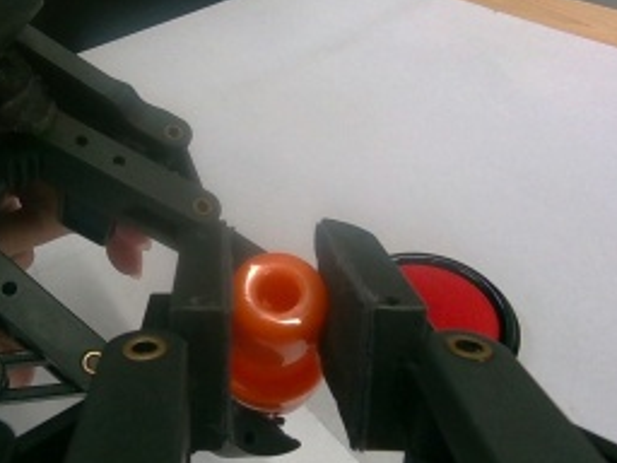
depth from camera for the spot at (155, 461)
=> 4.8cm
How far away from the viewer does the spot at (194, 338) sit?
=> 7.0cm
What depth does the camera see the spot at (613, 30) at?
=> 43.8cm
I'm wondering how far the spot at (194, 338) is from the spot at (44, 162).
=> 8.3cm
